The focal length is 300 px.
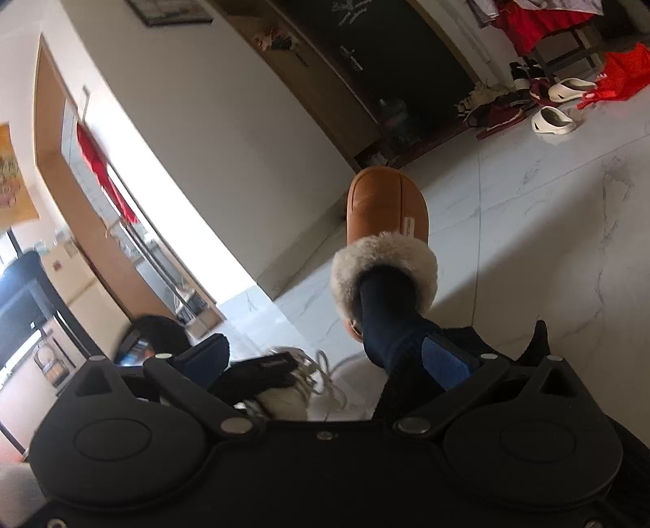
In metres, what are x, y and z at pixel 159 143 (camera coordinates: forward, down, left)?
(0.939, -0.461, 0.633)

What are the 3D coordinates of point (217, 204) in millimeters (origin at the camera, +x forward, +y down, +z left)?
(1051, -229, 411)

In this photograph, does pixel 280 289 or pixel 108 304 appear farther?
pixel 108 304

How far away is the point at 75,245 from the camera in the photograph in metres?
1.997

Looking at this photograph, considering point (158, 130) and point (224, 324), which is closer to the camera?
point (158, 130)

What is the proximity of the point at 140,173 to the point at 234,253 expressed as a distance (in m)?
0.542

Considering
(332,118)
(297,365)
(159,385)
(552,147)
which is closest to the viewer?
(159,385)

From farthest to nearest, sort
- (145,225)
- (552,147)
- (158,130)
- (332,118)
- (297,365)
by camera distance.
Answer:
1. (332,118)
2. (145,225)
3. (158,130)
4. (552,147)
5. (297,365)

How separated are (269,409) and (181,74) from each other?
146.8 centimetres

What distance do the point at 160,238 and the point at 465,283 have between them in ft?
4.089

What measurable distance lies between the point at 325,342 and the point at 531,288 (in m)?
0.380

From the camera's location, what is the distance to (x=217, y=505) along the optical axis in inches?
1.35

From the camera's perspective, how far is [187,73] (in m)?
1.105

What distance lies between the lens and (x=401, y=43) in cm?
188.4

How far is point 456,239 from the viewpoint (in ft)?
1.783

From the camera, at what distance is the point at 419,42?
179.6 cm

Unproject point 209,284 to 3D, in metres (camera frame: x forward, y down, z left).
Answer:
(1.229, 0.079, 0.512)

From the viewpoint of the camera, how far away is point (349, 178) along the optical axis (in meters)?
1.683

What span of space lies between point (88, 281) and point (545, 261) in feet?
9.540

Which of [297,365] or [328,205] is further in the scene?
[328,205]

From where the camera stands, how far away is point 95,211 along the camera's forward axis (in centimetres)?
214.7

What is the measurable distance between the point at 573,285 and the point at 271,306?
0.911 meters

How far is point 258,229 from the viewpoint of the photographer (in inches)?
45.07
